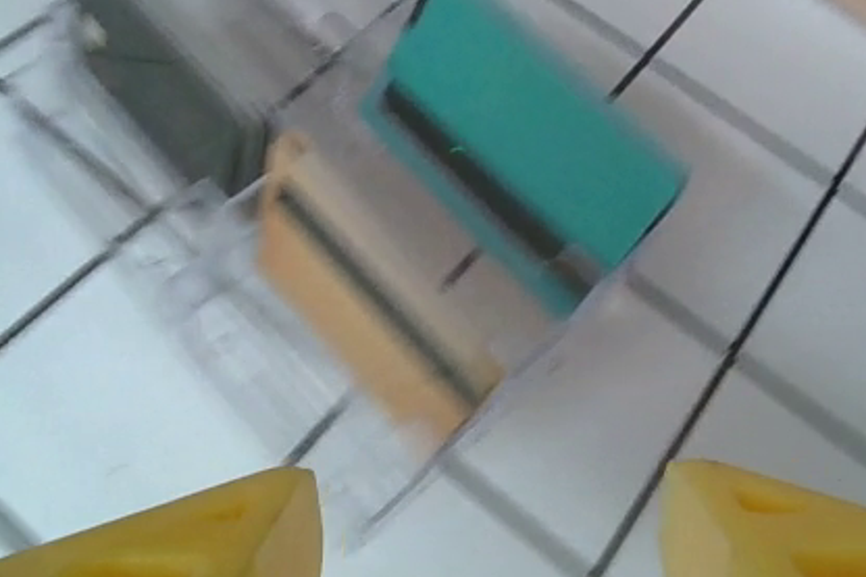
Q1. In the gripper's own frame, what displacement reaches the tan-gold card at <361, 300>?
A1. It's 34 mm left, 56 mm down and 128 mm forward in the gripper's frame.

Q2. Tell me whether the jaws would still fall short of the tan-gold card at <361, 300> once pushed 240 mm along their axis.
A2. no

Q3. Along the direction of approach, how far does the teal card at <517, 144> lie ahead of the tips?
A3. About 137 mm along the axis.

